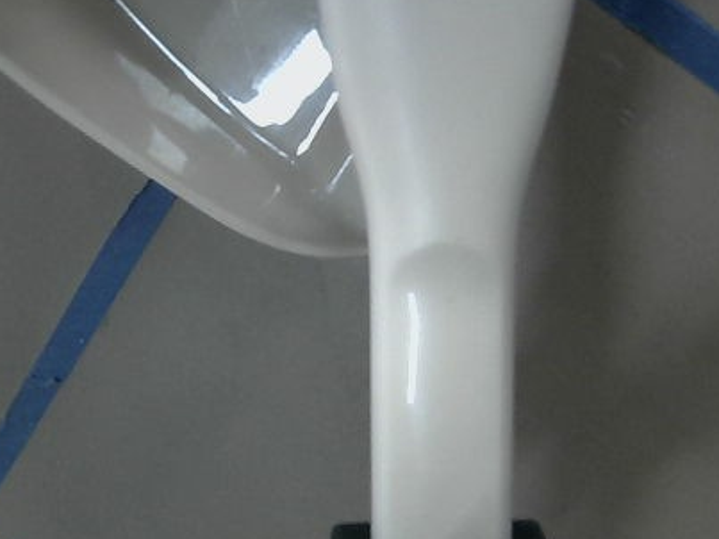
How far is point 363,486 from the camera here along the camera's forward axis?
21.9 centimetres

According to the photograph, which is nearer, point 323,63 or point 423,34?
point 423,34

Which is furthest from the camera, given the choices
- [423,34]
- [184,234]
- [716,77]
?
[184,234]

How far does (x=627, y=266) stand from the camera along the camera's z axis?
18.6cm

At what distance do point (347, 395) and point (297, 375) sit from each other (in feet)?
0.05

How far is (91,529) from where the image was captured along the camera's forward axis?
0.809 ft

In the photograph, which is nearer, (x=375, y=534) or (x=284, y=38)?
(x=375, y=534)

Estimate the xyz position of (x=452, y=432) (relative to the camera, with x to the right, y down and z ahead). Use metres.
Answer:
(0.015, 0.026, 0.131)

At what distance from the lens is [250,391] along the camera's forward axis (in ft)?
0.72

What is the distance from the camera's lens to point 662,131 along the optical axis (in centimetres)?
17.6

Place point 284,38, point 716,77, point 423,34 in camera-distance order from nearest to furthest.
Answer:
1. point 423,34
2. point 716,77
3. point 284,38

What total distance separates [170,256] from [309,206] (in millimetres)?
43

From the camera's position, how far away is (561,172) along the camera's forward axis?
0.18 m

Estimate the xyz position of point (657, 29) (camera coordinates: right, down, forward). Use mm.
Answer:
(63, -51, 172)

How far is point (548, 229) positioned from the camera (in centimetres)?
18.8

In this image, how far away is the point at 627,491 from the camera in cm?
19.9

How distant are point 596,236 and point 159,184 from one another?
0.11 m

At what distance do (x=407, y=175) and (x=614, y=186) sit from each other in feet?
0.23

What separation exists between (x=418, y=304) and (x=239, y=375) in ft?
0.34

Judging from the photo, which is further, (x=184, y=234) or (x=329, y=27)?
(x=184, y=234)

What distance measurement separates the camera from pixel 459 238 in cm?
12.8

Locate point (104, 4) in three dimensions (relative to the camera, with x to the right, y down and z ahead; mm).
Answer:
(-62, -64, 201)
